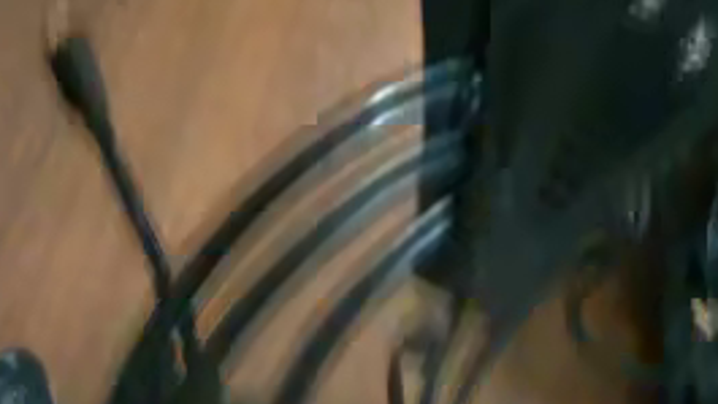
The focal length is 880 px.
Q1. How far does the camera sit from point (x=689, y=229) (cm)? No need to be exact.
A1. 43 cm

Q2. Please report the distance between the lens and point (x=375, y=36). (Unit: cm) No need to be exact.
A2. 52 cm

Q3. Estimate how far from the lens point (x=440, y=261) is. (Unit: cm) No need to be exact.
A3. 15 cm

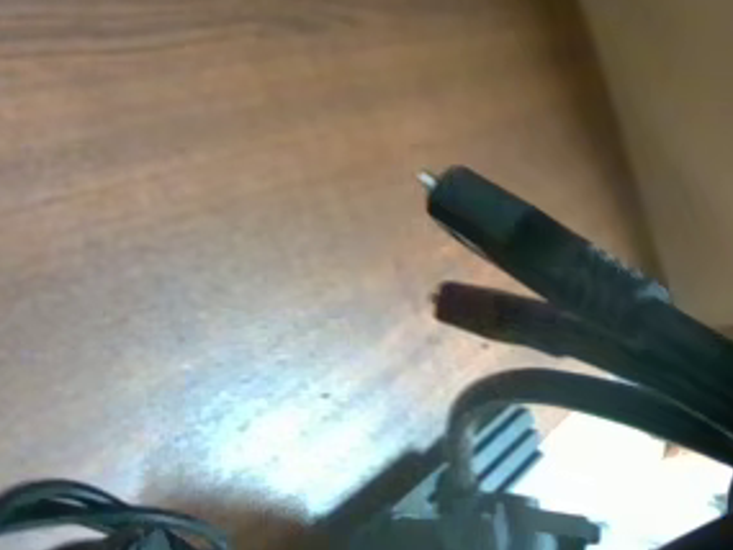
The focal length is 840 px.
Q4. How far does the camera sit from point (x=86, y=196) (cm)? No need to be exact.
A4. 48 cm

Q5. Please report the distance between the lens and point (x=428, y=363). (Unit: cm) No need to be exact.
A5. 64 cm

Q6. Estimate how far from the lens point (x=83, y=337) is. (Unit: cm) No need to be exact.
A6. 47 cm

